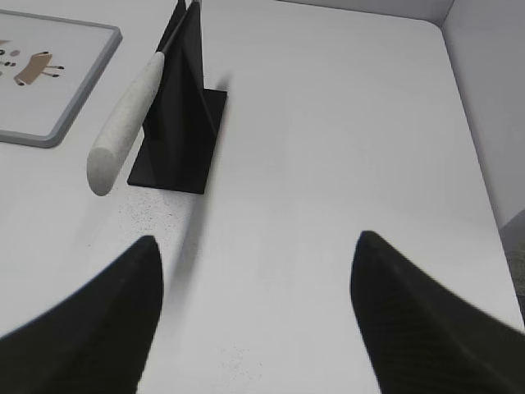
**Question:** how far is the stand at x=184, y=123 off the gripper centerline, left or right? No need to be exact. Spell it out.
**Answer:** left by seven centimetres

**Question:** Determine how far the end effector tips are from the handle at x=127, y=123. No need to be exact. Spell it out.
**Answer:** eighteen centimetres

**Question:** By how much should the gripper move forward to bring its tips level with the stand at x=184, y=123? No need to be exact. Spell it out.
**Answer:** thirty centimetres

